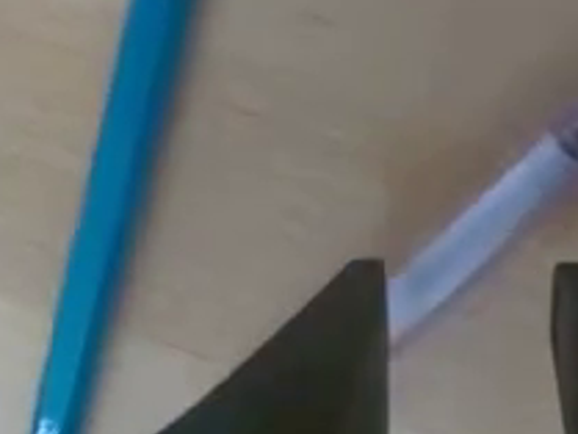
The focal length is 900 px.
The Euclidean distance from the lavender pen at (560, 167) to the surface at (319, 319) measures 0.04 m.
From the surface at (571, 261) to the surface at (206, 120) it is 0.05 m.
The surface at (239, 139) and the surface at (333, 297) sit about 0.03 m from each other.
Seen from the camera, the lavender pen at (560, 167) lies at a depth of 0.10 m.
